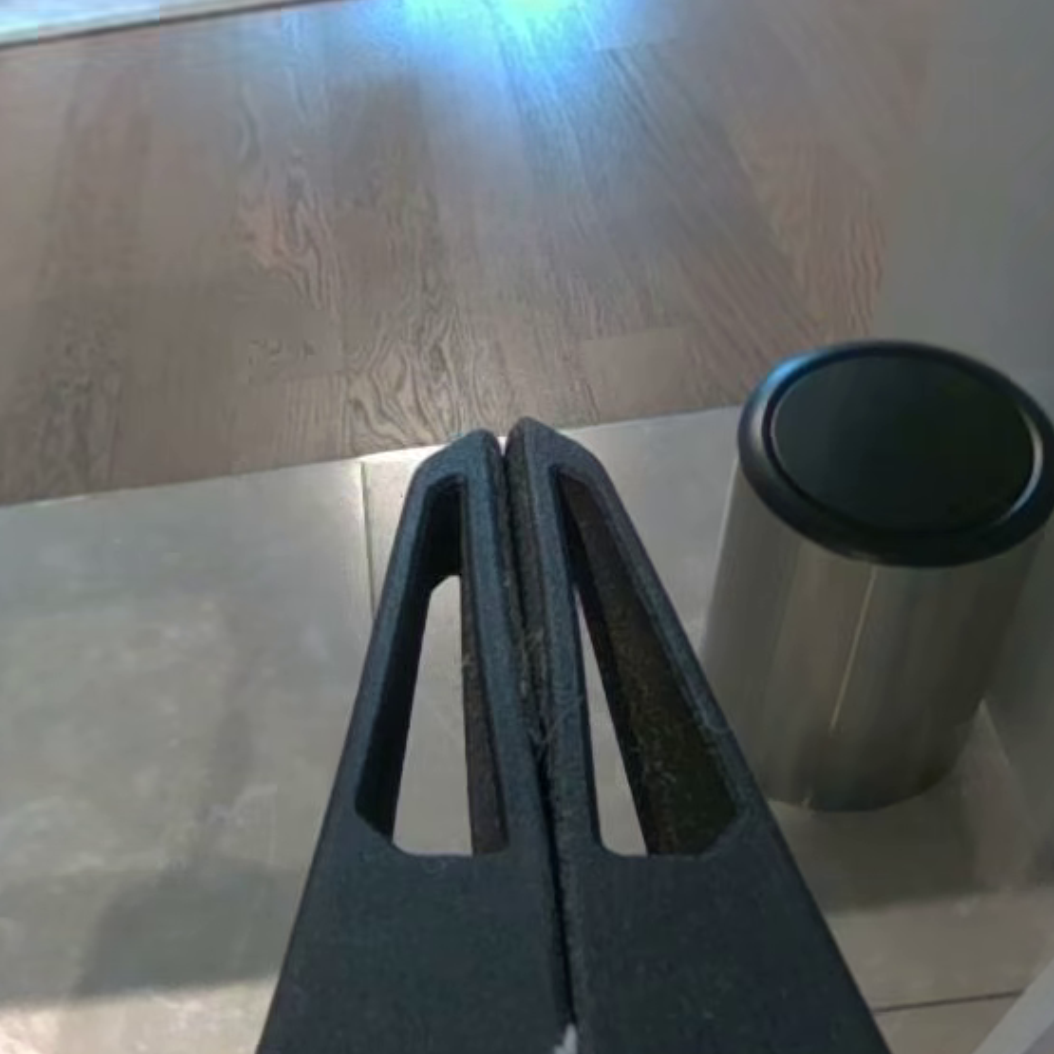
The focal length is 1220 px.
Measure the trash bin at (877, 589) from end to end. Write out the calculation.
Real size ≈ 35.7 cm
Endpoints: (840, 810), (920, 344)
Size in pixels = √((920 − 840)² + (810 − 344)²) = 473 px
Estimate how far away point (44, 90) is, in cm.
173.8
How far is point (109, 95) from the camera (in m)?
1.712
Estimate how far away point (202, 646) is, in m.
1.096
